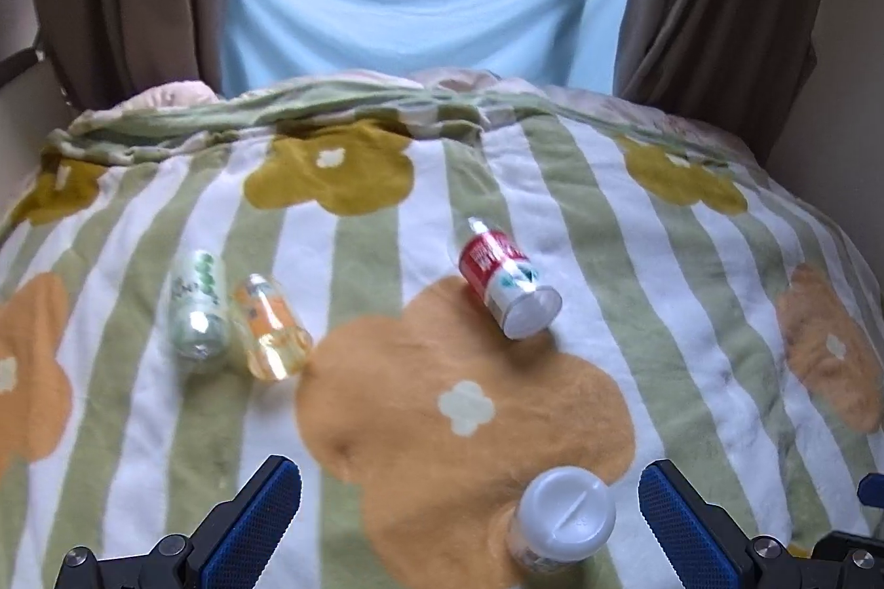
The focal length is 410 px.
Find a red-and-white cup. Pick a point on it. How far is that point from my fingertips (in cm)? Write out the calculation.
Where the fingertips would meet: pixel (471, 455), depth ≈ 13.1 cm
Red-and-white cup: pixel (510, 285), depth ≈ 36.6 cm
Ahead = object depth − fingertip depth = 36.6 − 13.1 = 23.5 cm
Right of the fingertips ≈ 3.6 cm
Down from the fingertips ≈ -9.3 cm
Straight-line distance = √(ahead² + right² + down²) = √(23.5² + 3.6² + (-9.3)²) = 25.5 cm
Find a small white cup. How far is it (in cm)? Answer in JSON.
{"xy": [562, 522], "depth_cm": 22.9}
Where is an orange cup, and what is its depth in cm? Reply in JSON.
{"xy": [272, 329], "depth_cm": 32.6}
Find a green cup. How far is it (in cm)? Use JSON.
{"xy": [199, 312], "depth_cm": 31.5}
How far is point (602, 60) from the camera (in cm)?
89.9
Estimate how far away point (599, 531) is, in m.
0.222
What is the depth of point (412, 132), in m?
0.569
